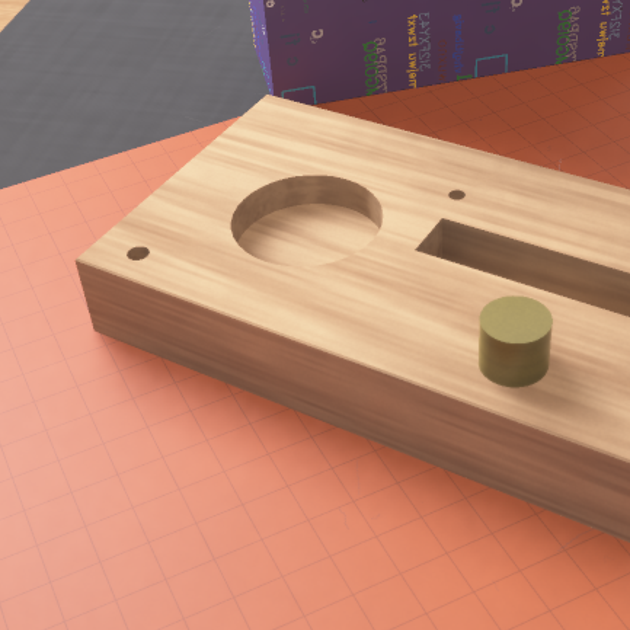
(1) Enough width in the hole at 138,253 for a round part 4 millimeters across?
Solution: yes
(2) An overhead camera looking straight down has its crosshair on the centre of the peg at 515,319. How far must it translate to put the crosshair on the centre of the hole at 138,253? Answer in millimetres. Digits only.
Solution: 108
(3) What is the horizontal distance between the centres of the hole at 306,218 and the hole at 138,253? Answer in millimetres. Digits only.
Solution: 48
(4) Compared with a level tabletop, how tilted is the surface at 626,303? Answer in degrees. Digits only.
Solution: 90
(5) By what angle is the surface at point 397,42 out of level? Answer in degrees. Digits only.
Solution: 90
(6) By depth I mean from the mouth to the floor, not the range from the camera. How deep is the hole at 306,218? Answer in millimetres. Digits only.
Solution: 10
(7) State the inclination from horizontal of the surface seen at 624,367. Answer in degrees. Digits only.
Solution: 0
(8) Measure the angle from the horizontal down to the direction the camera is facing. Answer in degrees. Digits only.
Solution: 41
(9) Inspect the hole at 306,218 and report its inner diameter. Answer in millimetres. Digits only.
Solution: 43
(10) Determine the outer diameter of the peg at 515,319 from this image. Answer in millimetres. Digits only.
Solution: 17
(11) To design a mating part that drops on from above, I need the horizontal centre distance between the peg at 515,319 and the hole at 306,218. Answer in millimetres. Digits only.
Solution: 80
